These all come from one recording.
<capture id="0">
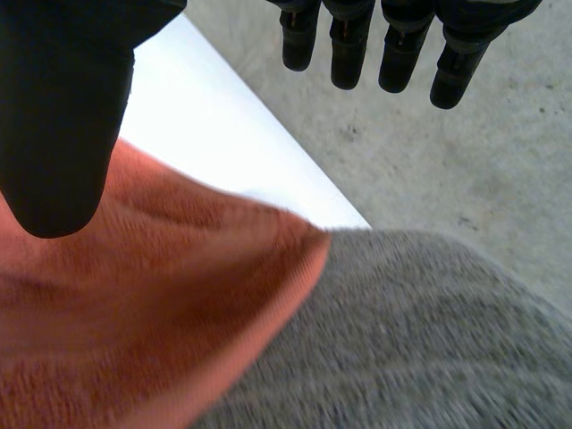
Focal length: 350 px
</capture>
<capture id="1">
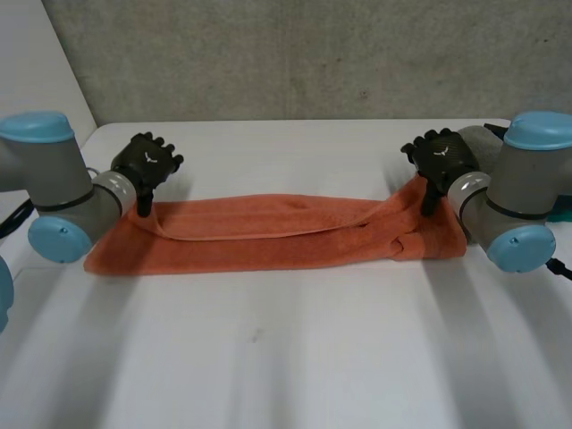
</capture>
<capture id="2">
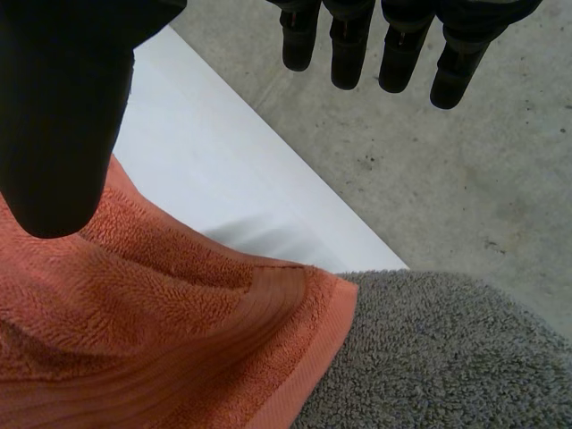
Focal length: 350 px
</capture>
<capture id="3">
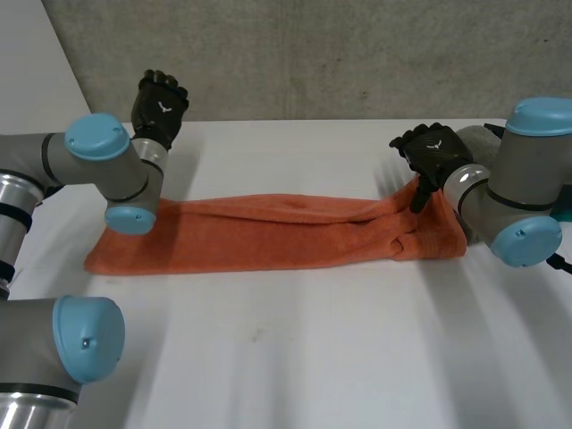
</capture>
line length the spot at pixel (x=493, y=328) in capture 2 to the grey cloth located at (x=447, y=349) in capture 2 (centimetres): 2.6
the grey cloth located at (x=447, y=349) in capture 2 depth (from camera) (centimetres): 16.5
